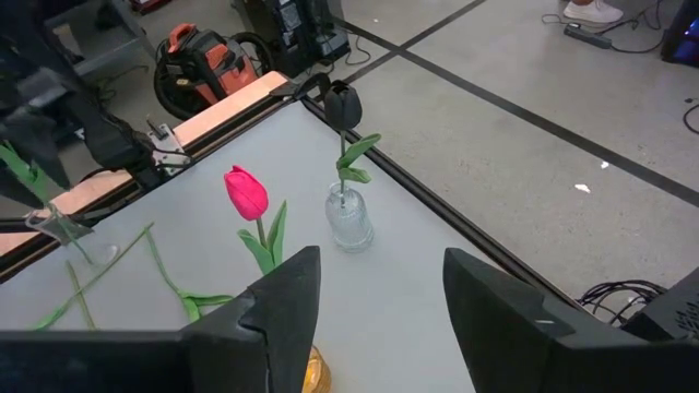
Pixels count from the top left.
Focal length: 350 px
Coming at the narrower leaf near (251,246) from the side nearest the gripper: is that from the left or right in the image?
[A] right
[B] left
A
In a left-right flipped copy of this image, is the gripper to the left or right of the narrower leaf near (251,246)?
[A] left
[B] right
A
